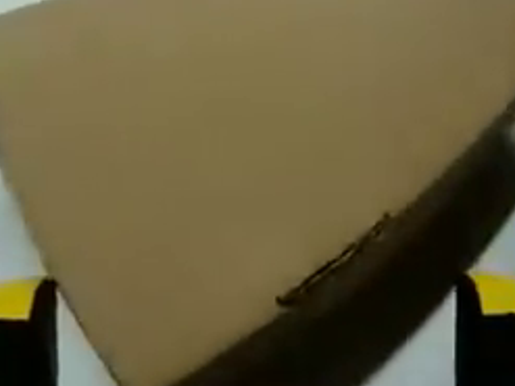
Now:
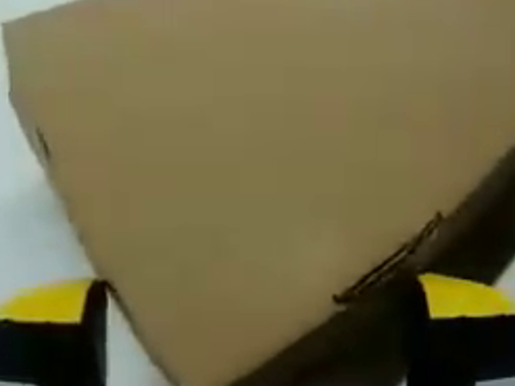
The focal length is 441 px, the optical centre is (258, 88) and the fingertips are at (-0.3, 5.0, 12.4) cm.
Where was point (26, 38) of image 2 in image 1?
out of view
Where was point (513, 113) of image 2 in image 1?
[469, 113]
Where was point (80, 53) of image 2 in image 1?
[33, 54]
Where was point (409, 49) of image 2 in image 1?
[360, 49]
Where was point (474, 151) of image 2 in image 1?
[427, 151]
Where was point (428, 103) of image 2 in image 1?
[378, 102]
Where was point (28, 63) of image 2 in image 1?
out of view
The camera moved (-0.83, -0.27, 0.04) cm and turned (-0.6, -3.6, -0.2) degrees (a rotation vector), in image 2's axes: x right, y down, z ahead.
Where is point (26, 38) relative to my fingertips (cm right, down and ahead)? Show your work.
In image 1: out of view, so can't triangulate
Depth ≈ 13.9 cm
Right of the camera ≈ -8.2 cm
Down from the camera ≈ -1.7 cm
From the fingertips = (right, down, depth) − fingertips = (-8.2, -1.7, 13.9) − (-0.3, 5.0, 12.4) = (-7.9, -6.7, 1.5) cm
Between the fingers? no
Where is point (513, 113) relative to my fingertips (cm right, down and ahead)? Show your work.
In image 1: (469, 113)
Lens distortion: too large to triangulate
Depth ≈ 14.8 cm
Right of the camera ≈ 9.8 cm
Down from the camera ≈ 1.0 cm
From the fingertips = (right, down, depth) − fingertips = (9.8, 1.0, 14.8) − (-0.3, 5.0, 12.4) = (10.1, -4.0, 2.4) cm
Between the fingers? no
